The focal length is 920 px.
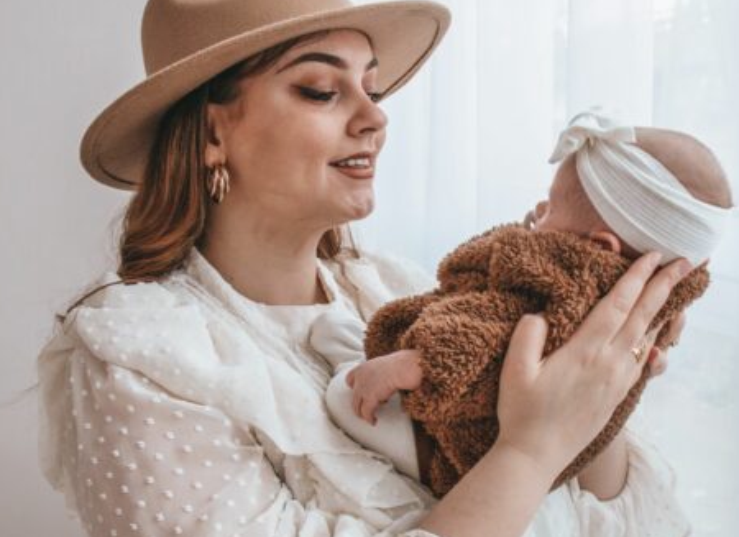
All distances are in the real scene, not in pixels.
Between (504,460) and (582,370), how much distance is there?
0.12 metres

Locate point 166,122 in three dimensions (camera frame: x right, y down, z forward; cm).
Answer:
(-27, -19, 124)

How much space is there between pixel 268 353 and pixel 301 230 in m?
0.18

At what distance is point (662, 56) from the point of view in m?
1.14

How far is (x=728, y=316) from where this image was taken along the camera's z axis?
1.05 metres

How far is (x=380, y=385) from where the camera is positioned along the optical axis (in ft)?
3.00

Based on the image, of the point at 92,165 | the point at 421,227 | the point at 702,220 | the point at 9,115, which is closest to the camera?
the point at 702,220

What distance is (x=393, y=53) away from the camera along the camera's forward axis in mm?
1361

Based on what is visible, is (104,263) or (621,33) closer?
(621,33)

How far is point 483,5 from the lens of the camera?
143 cm

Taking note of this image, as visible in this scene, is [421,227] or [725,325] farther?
[421,227]

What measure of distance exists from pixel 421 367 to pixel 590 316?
19 cm

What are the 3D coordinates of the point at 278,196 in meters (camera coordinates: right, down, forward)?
(-0.11, -0.09, 1.15)

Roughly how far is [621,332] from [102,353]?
53cm

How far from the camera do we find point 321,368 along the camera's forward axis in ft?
3.76

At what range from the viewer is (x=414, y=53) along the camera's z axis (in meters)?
1.39

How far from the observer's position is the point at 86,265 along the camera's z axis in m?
2.66

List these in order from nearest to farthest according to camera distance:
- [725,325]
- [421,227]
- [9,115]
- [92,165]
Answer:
[725,325] < [92,165] < [421,227] < [9,115]

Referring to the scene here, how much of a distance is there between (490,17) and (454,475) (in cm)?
76

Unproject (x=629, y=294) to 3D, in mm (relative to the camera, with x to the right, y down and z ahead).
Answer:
(260, 26, 905)

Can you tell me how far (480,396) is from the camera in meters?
0.92

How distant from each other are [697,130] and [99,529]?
2.66ft

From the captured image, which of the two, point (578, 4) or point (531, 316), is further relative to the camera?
point (578, 4)
